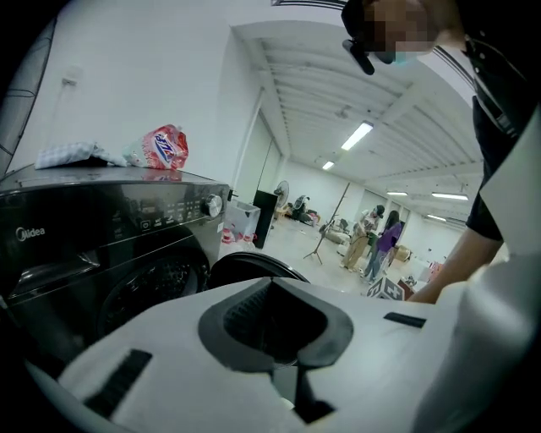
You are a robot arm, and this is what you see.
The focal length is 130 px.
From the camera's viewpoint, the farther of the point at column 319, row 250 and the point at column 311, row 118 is the point at column 319, row 250.
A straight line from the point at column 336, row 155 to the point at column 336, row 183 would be 1.4 m long.
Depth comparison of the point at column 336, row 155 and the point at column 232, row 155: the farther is the point at column 336, row 155.
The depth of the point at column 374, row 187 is 4.7 m.
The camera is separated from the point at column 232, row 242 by 1.0 m.
